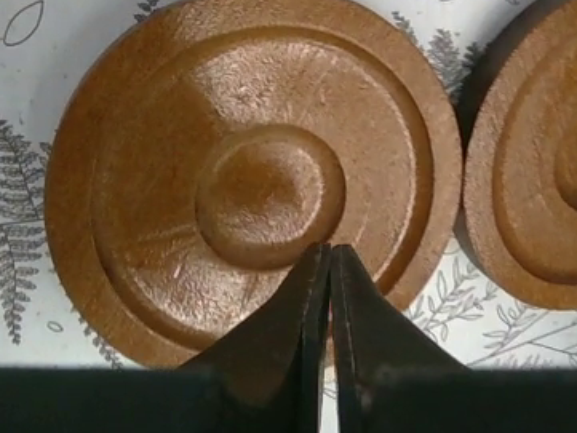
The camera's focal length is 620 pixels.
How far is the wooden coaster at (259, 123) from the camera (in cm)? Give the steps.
Real size ≈ 10.6 cm
Edges: (47, 215), (453, 113)
Size in pixels = √((453 - 47)² + (215 - 113)²) = 419 px
Distance = focal length · real size / size in pixels = 620 · 10.6 / 419 = 15.7 cm
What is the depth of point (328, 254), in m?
0.13
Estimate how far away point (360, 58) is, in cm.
15.7
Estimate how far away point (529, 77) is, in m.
0.18
